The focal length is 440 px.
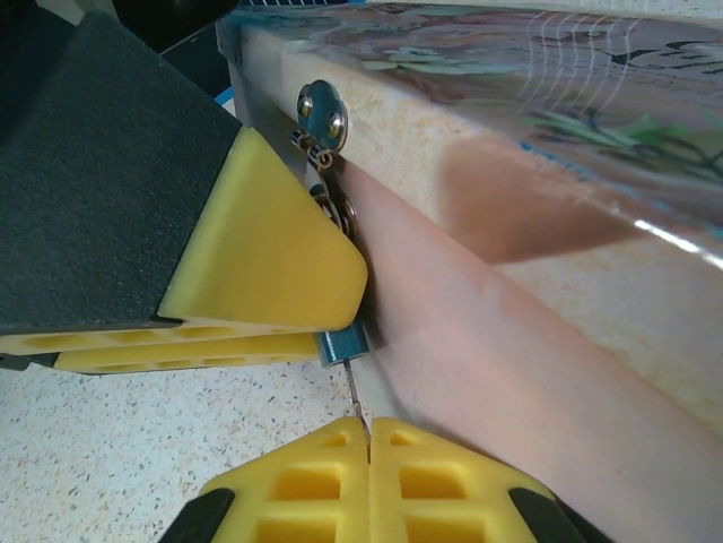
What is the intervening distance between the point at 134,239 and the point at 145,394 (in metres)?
0.248

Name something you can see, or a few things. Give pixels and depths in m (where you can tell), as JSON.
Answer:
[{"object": "stud", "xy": [321, 111], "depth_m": 0.089}, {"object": "padlock", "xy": [341, 343], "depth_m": 0.100}, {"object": "thin key", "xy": [355, 396]}]

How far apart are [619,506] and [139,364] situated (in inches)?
3.89

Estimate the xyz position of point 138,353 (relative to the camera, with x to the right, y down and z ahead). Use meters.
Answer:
(-0.046, 0.016, 0.090)

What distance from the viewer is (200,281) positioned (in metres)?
0.068

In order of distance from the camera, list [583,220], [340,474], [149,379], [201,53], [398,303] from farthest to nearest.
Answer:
[201,53] → [149,379] → [398,303] → [340,474] → [583,220]

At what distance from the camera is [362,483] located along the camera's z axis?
65mm

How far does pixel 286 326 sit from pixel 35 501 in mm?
276

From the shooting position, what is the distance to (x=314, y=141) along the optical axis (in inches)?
3.76

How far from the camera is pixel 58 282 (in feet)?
0.206

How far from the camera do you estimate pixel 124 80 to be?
0.072 metres

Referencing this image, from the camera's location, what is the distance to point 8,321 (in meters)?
0.060

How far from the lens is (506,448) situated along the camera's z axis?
76 millimetres

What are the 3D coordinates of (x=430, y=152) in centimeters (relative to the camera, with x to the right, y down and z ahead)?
(1.0, -1.9, 6.8)

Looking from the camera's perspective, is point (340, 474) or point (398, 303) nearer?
point (340, 474)

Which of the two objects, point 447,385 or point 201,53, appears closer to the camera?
point 447,385

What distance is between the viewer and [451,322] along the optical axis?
8.2 cm

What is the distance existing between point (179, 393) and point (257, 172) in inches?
9.03
